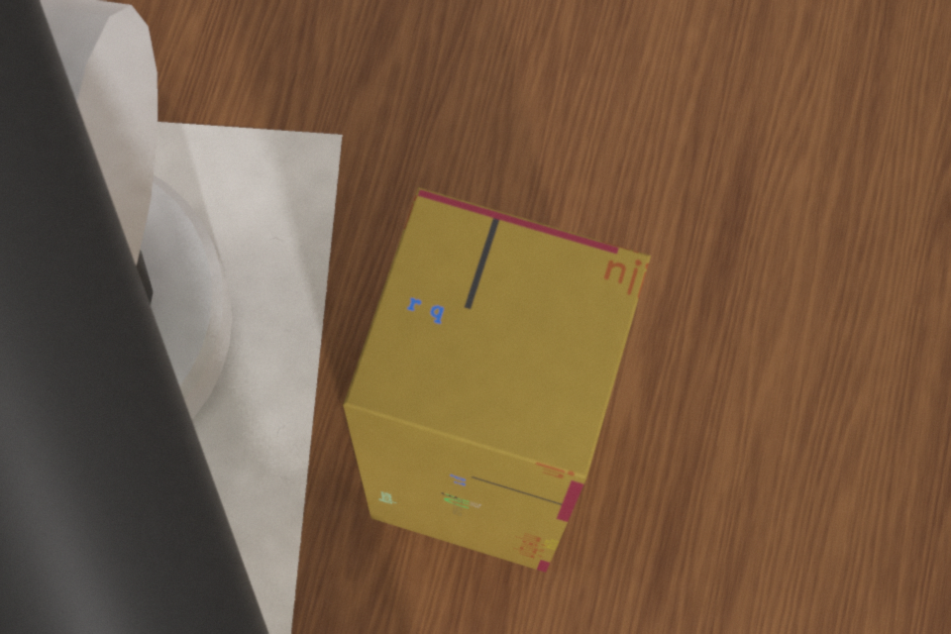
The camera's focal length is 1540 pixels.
the box seen at x=488, y=376 camera distance: 460 mm
the spot at x=269, y=537 depth value: 632 mm
distance the box seen at x=488, y=376 to the spot at x=155, y=298: 215 mm
the spot at x=623, y=282 distance to camera: 470 mm
